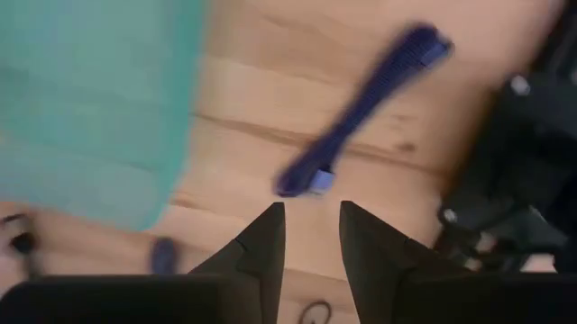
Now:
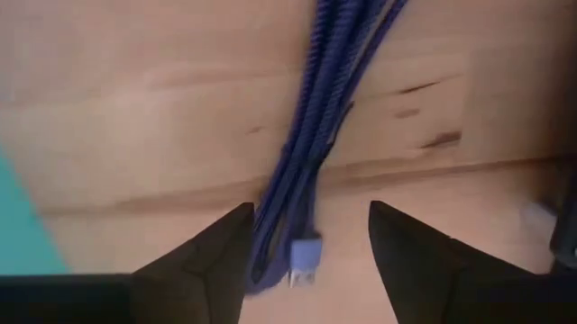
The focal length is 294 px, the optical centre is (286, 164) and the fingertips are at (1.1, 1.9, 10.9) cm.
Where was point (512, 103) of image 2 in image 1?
[443, 142]
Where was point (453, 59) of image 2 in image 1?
[425, 111]
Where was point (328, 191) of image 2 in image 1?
[345, 152]
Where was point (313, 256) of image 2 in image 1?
[327, 182]
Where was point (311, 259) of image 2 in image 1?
[326, 183]
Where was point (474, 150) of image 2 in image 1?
[420, 159]
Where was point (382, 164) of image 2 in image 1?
[376, 149]
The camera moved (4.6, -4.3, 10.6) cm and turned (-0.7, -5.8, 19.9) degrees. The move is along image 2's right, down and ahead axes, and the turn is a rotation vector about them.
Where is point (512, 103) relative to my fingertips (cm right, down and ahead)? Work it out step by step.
Same point in image 1: (443, 142)
Lens distortion: small
Without the rotation = (443, 142) rotated by (0.7, 5.8, -19.9) degrees = (464, 76)
Parallax in x = 464 − 512 = -48 px
Pixels from centre = 464 − 286 = 178 px
Depth = (focal length × move right − pixels from centre × move ahead) ÷ parallax = (294 × 4.6 − 178 × 10.6) ÷ (-48) = (1352.4 − 1886.8) ÷ (-48) = -534.4 ÷ (-48) = 11.1 cm
Right of the camera ≈ 8.7 cm
Down from the camera ≈ -2.3 cm
From the fingertips = (right, down, depth) − fingertips = (8.7, -2.3, 11.1) − (1.1, 1.9, 10.9) = (7.6, -4.2, 0.2) cm
Between the fingers? no
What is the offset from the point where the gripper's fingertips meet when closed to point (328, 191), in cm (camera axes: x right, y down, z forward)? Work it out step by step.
Same point in image 1: (345, 152)
Lens distortion: small
Without the rotation = (345, 152) rotated by (0.7, 5.8, -19.9) degrees = (368, 123)
Parallax in y = 123 − 191 = -68 px
Pixels from centre = 123 − 164 = -41 px
Depth = (focal length × move down − pixels from centre × move ahead) ÷ parallax = (294 × (-4.3) − (-41) × 10.6) ÷ (-68) = (-1264.2 − (-434.6)) ÷ (-68) = -829.6 ÷ (-68) = 12.2 cm
Right of the camera = (x − centre x) × depth ÷ focal length = (328 − 286) × 12.2 ÷ 294 = 1.7 cm
Down from the camera = (y − centre y) × depth ÷ focal length = (191 − 164) × 12.2 ÷ 294 = 1.1 cm
From the fingertips = (right, down, depth) − fingertips = (1.7, 1.1, 12.2) − (1.1, 1.9, 10.9) = (0.6, -0.8, 1.3) cm
Between the fingers? maybe
